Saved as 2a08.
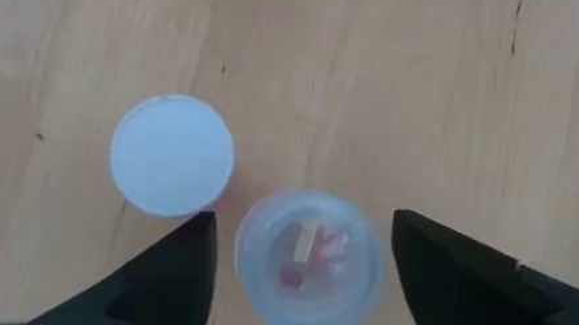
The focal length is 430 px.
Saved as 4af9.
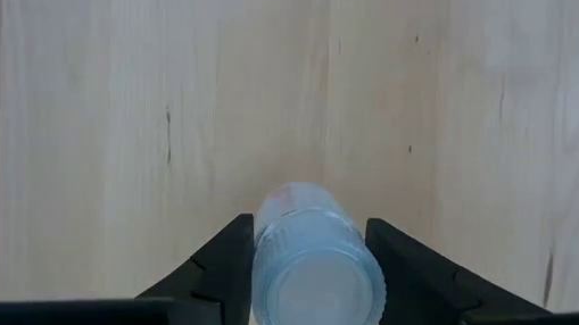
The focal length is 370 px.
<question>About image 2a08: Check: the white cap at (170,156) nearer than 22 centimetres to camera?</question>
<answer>Yes.</answer>
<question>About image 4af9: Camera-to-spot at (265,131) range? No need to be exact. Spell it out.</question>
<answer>Sixteen centimetres.</answer>
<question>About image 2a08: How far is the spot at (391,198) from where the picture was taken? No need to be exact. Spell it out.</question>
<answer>Sixteen centimetres.</answer>
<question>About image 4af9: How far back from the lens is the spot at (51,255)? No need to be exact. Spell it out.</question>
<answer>Fifteen centimetres.</answer>
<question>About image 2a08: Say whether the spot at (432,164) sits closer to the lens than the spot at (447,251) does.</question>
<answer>No.</answer>
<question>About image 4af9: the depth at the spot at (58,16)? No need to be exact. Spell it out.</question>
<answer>Fifteen centimetres.</answer>
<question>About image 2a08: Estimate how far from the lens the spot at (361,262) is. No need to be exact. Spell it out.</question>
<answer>Nine centimetres.</answer>
